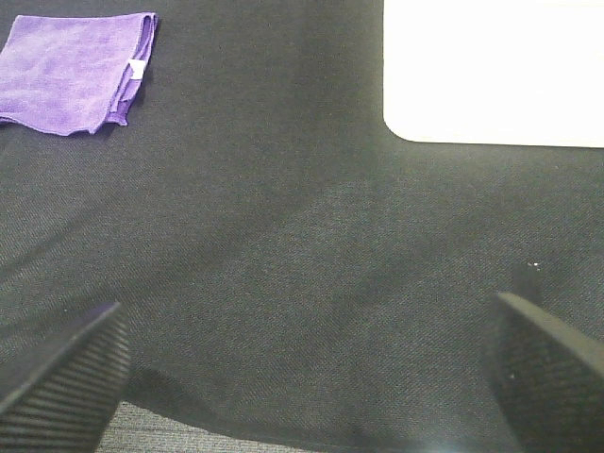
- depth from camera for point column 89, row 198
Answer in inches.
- The camera is 15.8 inches from point column 89, row 198.
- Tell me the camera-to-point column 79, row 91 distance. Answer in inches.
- 18.2 inches, roughly.
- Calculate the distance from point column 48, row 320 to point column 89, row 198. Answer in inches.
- It's about 4.2 inches.
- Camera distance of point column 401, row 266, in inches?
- Roughly 14.1 inches.
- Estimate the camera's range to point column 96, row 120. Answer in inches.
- 17.4 inches from the camera.
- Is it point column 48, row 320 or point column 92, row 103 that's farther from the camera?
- Point column 92, row 103, I'd say.
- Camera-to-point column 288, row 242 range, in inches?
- It's 14.7 inches away.
